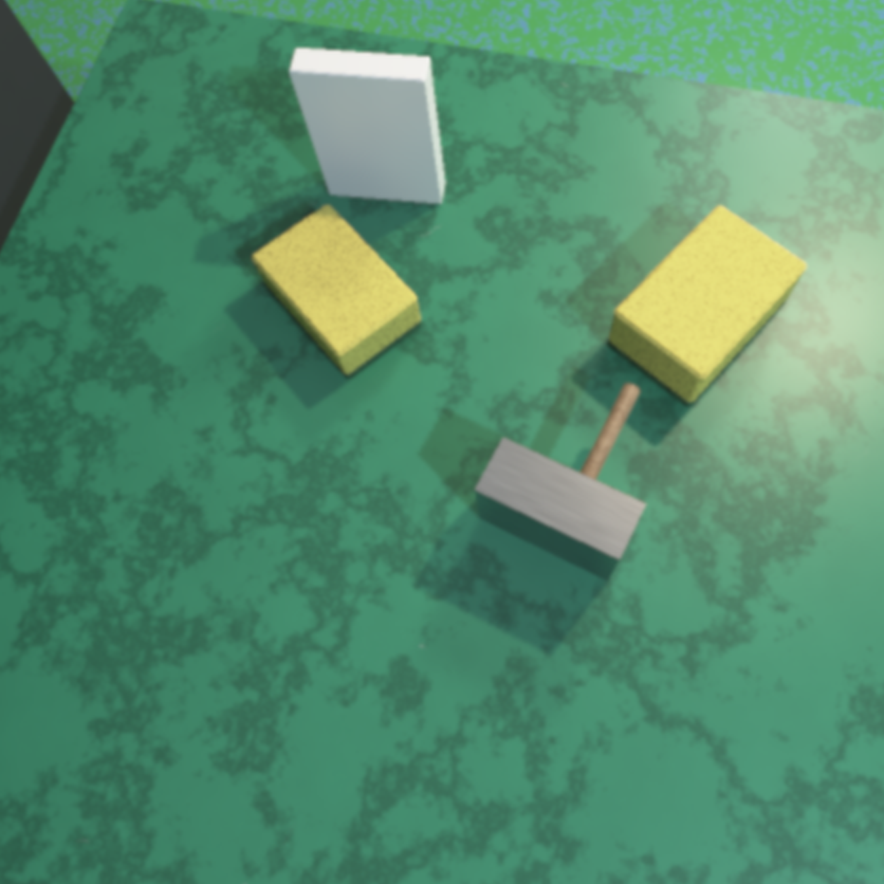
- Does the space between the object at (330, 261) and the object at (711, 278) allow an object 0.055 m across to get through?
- yes
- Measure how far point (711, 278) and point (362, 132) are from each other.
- 0.214 m
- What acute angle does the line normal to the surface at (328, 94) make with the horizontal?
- 0°
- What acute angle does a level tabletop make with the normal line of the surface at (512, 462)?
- 90°
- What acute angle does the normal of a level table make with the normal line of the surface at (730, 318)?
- 0°
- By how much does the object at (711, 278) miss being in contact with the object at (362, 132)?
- 0.142 m
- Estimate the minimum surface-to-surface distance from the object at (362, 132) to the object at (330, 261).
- 0.030 m
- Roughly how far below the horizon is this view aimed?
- 68°
